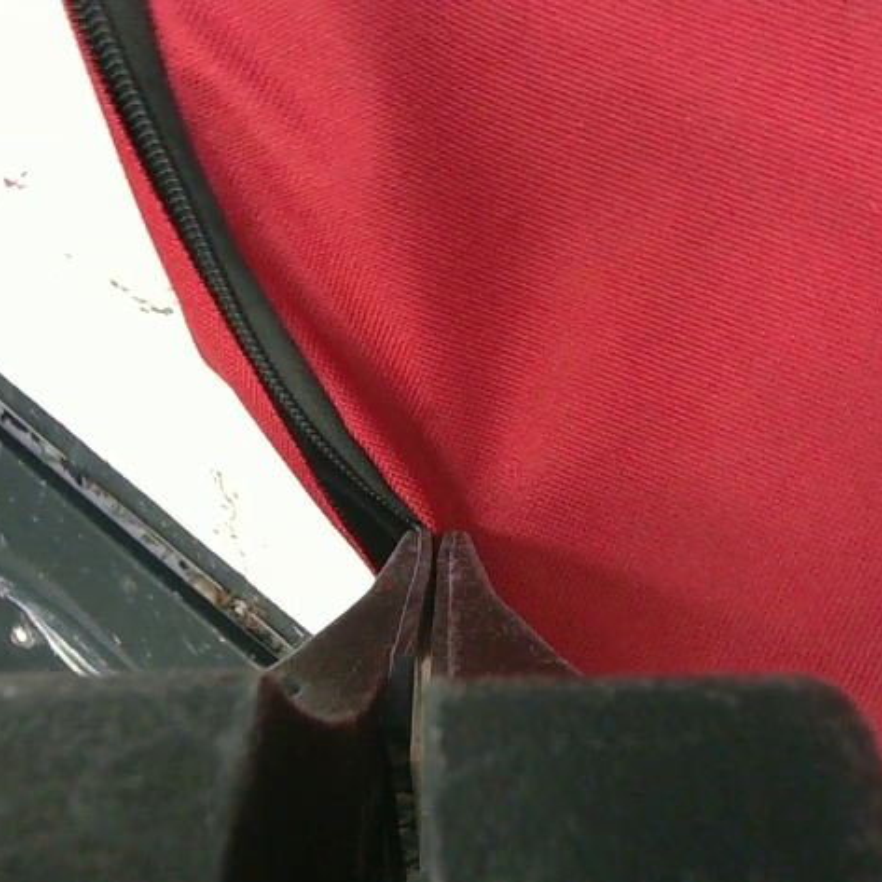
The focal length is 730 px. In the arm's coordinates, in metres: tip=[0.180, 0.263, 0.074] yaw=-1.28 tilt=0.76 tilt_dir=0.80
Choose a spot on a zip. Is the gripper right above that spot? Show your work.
Zip: at (226, 317)
Going straight down, the gripper lands at: (470, 529)
Error right in the picture ~ -0.051 m
Error up in the picture ~ 0.047 m
Picture right, in the arm's axes = (cos(yaw), sin(yaw)) = (cos(-1.28), sin(-1.28)) = (0.287, -0.958)
Picture up, in the arm's axes = (-sin(yaw), cos(yaw)) = (0.958, 0.287)
Move = error right * picture right + error up * picture up = -0.051 * (0.287, -0.958) + 0.047 * (0.958, 0.287) = (0.030, 0.062) m
New position = tip + move = (0.180, 0.263) + (0.030, 0.062) = (0.210, 0.325) m
Length of the move = sqrt(0.030**2 + 0.062**2) = 0.069 m
Lined up (within 0.02 m)? 0.069 >= 0.02, so no
